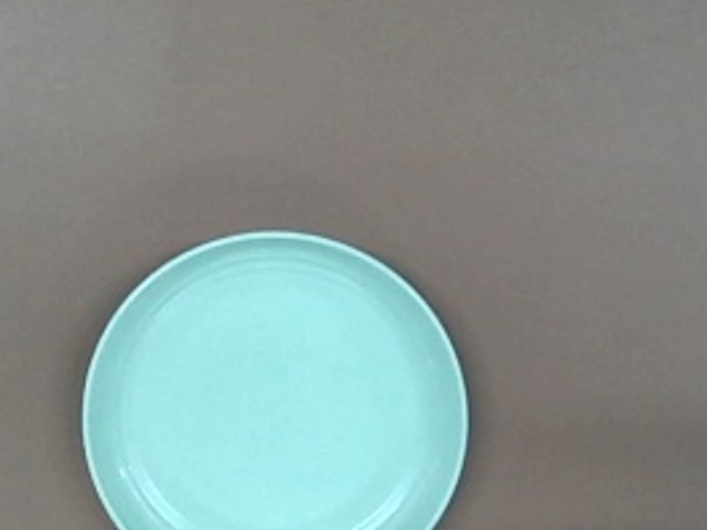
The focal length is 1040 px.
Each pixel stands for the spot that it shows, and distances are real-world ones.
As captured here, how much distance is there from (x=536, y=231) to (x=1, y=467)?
0.315m

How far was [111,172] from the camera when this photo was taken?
0.541 meters

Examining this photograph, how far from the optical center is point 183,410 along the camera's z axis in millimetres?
547

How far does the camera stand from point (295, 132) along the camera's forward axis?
0.544 metres

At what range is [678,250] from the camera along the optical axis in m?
0.557

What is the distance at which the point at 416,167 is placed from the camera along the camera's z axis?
21.57 inches

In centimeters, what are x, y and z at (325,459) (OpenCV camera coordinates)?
(-1.6, 10.5, 55.4)

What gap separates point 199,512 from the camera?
0.552 meters

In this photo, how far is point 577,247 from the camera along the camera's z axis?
555mm

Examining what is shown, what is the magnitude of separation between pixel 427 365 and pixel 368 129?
12.6cm

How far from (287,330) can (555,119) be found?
0.581 ft

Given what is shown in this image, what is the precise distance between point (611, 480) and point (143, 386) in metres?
0.259

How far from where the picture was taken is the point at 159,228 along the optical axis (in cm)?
54.5

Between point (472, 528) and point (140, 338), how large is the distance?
0.208 metres

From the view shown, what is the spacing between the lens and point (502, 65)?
1.791 ft

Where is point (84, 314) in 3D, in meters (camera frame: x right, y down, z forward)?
(-0.144, 0.027, 0.546)

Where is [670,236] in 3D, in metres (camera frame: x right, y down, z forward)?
(0.166, -0.014, 0.556)

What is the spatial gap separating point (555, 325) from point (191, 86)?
0.749 feet
